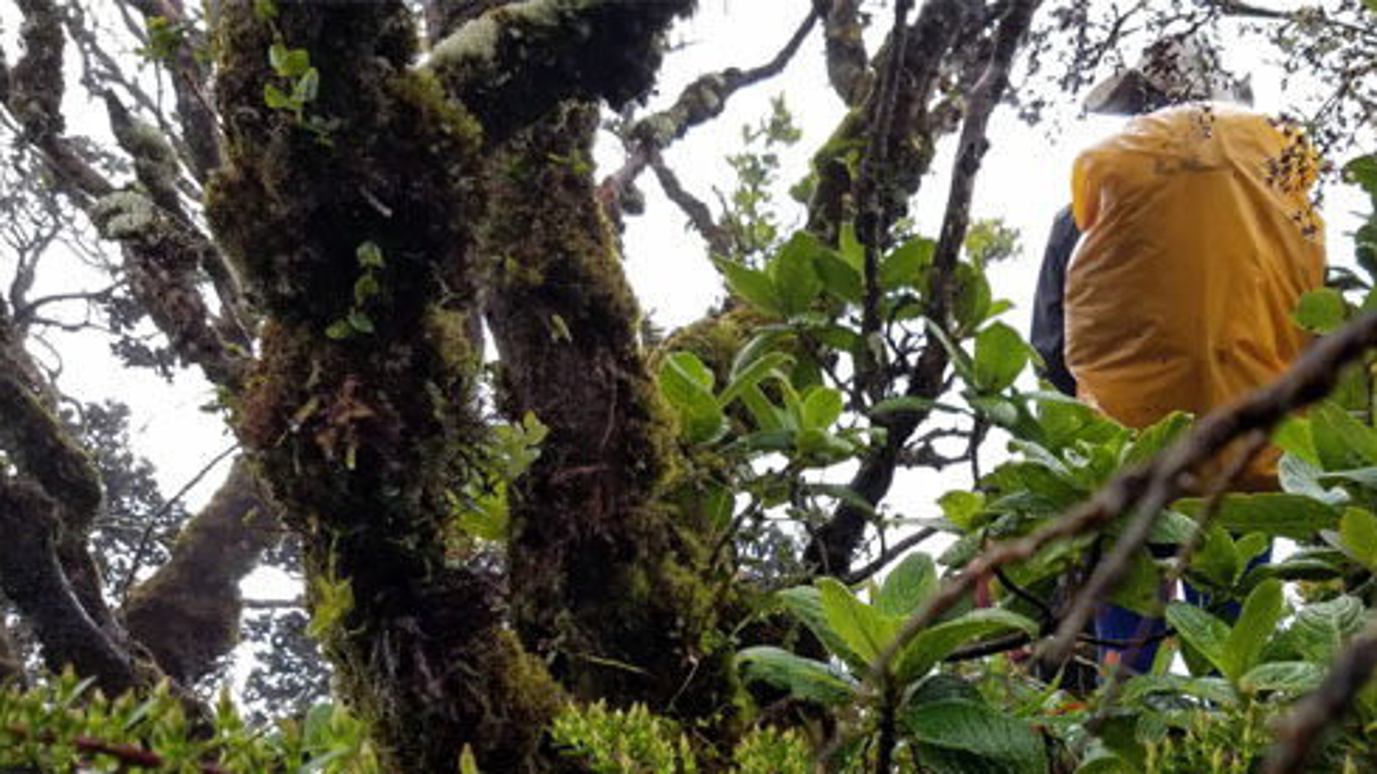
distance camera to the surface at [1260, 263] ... 2.66 metres
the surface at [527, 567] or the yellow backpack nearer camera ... The surface at [527, 567]
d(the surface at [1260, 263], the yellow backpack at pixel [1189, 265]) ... 0.16 metres
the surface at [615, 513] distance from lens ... 1.66 metres
